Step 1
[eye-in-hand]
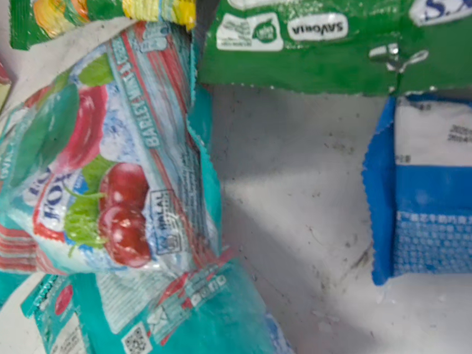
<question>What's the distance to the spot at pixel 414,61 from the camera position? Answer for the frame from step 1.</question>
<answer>Approx. 128 millimetres.</answer>
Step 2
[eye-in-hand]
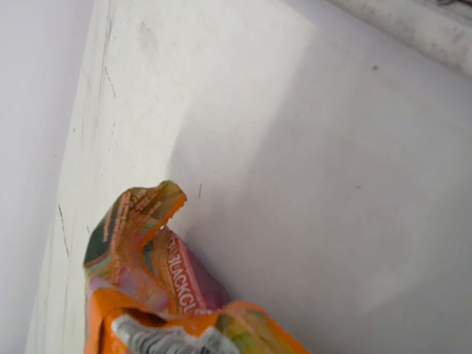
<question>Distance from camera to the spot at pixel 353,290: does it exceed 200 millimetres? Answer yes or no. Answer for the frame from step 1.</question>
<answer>No.</answer>
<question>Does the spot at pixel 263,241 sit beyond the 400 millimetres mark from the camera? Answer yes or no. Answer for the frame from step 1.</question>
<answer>No.</answer>
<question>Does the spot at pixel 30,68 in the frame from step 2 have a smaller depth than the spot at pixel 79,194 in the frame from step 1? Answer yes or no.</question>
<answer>No.</answer>
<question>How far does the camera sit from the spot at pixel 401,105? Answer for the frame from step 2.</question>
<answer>Approx. 89 millimetres.</answer>
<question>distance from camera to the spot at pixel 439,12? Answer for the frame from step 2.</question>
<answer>Approx. 100 millimetres.</answer>
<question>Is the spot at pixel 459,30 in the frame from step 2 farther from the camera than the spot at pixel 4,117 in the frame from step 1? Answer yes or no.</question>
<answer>No.</answer>
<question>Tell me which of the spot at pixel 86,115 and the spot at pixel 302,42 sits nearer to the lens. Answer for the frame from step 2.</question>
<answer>The spot at pixel 302,42.</answer>
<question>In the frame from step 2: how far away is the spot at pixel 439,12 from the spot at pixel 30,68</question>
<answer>Approx. 361 millimetres.</answer>
